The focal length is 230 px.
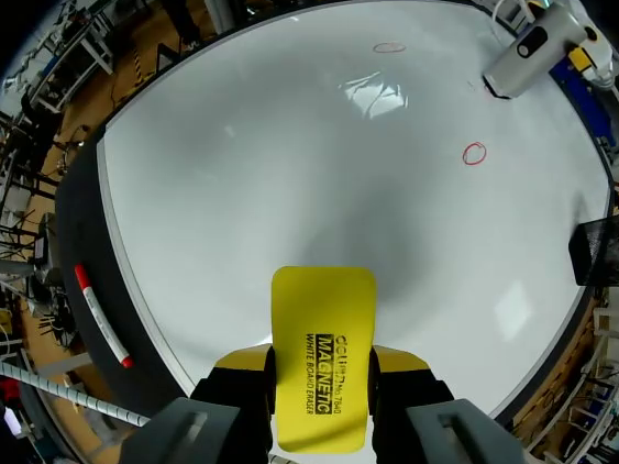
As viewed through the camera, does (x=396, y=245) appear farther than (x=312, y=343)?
Yes

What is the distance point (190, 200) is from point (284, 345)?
0.153m

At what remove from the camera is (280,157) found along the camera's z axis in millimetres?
185

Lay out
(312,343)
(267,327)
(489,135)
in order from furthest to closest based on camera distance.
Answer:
(489,135)
(267,327)
(312,343)

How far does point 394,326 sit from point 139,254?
0.236 metres

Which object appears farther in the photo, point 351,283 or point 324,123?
point 324,123

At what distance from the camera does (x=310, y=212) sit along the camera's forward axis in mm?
176

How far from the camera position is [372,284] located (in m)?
0.095

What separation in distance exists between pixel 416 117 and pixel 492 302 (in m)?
0.190

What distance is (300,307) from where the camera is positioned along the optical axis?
0.304 feet

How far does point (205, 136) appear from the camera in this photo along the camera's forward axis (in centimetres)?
19.4

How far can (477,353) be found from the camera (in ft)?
0.489

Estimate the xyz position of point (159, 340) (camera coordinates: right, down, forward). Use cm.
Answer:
(-14.0, 9.6, 16.4)

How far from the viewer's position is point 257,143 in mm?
189

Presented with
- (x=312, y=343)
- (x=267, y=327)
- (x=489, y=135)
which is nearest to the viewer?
(x=312, y=343)

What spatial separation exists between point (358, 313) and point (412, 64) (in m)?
0.279

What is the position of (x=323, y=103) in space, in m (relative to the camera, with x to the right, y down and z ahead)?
(0.012, -0.120, 0.193)

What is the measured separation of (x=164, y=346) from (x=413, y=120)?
315 millimetres

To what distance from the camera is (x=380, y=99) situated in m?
0.192

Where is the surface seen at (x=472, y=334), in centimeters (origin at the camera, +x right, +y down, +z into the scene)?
(14.4, 8.9, 15.3)

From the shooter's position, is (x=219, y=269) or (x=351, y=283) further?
(x=219, y=269)

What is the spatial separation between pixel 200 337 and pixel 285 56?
29.6 cm

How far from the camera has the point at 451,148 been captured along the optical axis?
7.14 inches
